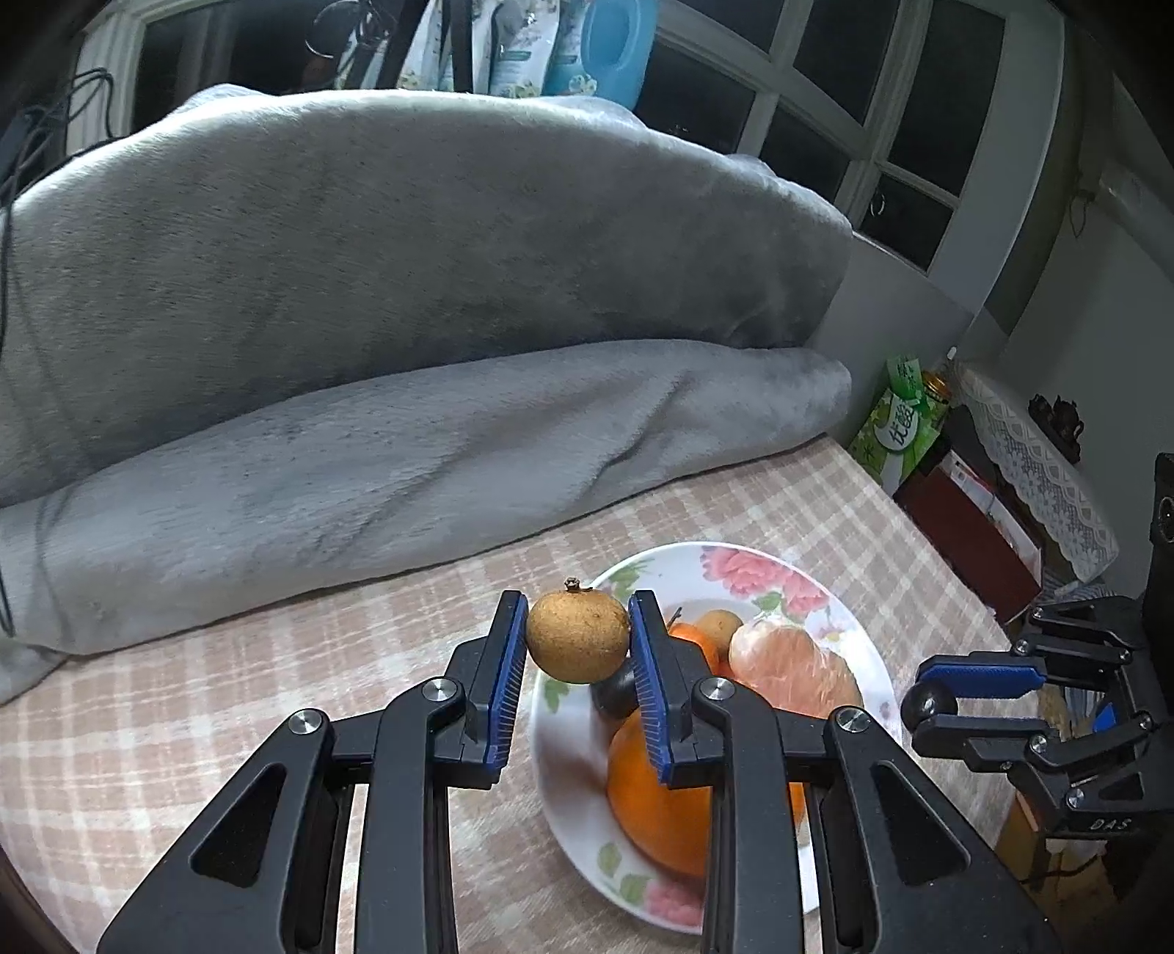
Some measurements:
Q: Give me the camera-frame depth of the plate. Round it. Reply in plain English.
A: Roughly 21cm.
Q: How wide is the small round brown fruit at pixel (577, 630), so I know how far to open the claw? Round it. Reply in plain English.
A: That'd be about 3cm.
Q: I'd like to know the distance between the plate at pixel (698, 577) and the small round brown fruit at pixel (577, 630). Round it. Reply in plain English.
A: Just about 12cm.
